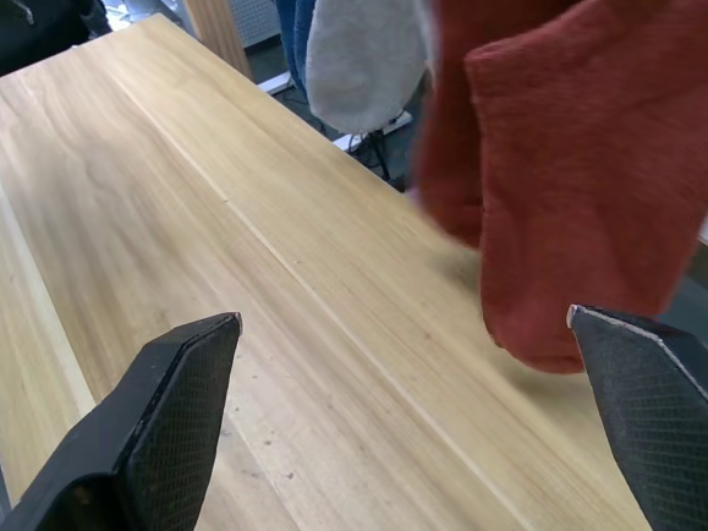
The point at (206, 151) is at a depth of 15.6 inches.
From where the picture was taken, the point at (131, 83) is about 18.6 inches away.
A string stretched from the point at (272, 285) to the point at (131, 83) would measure 11.8 inches.
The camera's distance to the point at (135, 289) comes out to 12.7 inches.
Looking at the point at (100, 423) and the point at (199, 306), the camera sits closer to the point at (100, 423).
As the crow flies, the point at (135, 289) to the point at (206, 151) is 5.3 inches.
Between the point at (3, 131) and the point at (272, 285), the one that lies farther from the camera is the point at (3, 131).
